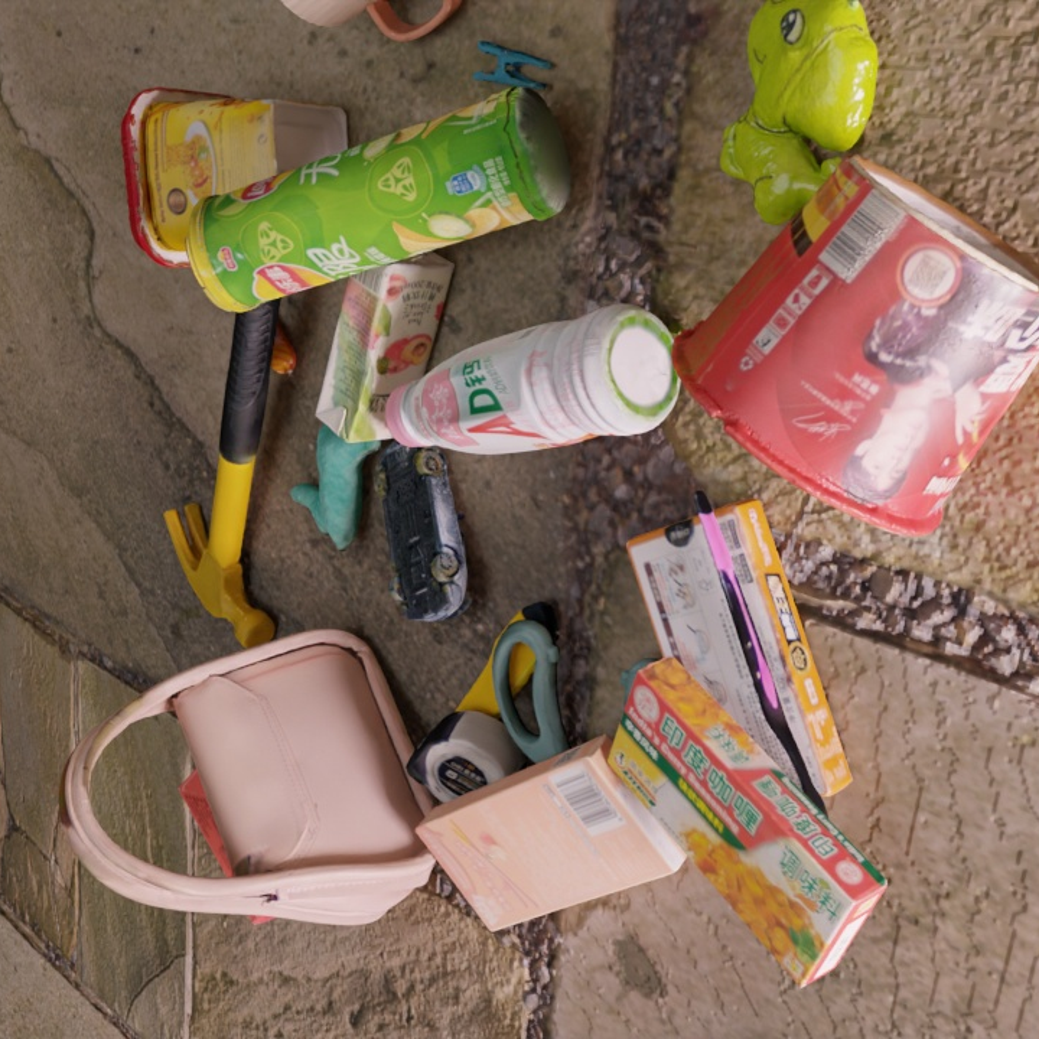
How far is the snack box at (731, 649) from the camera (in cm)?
69.1
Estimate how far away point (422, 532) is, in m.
0.83
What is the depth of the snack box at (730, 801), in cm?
66.5
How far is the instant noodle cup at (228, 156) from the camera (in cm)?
87.2
